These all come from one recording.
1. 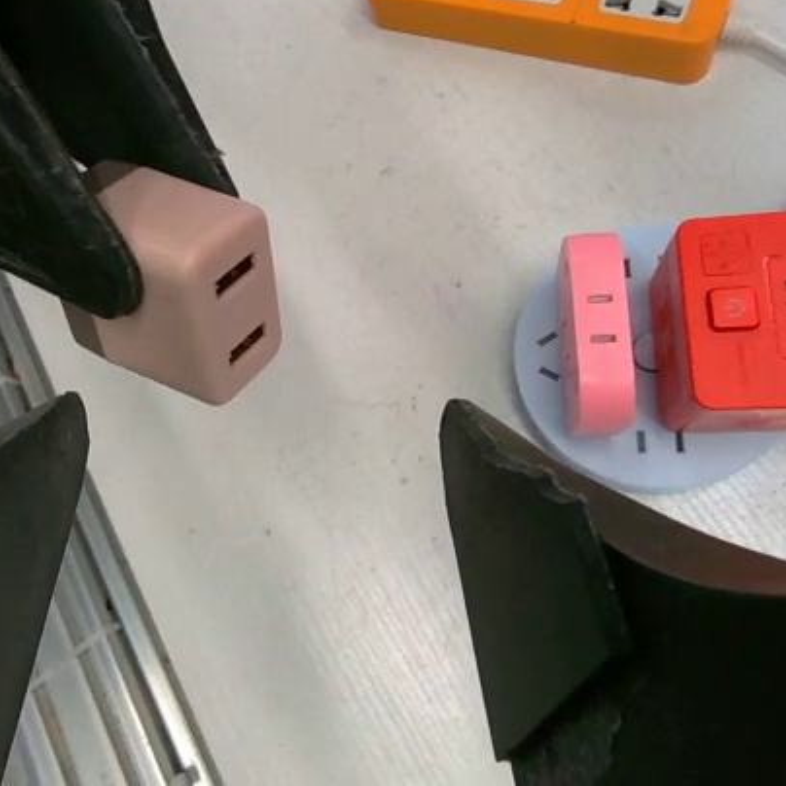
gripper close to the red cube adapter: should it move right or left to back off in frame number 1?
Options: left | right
left
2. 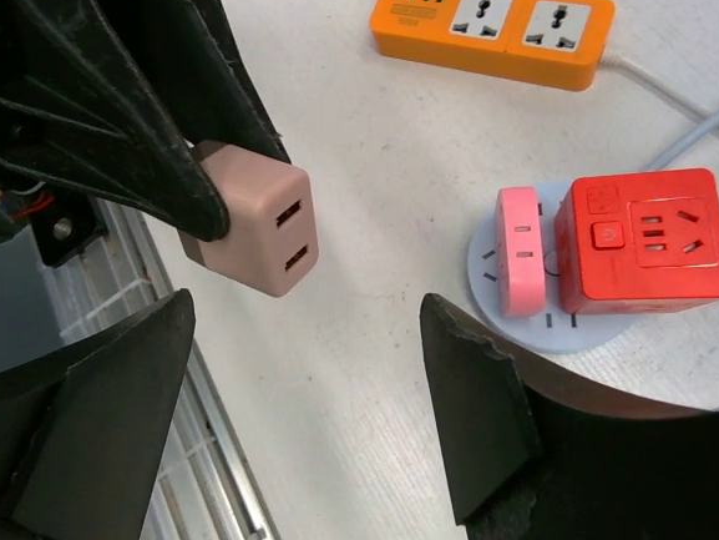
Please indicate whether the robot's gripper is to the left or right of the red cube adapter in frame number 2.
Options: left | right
left
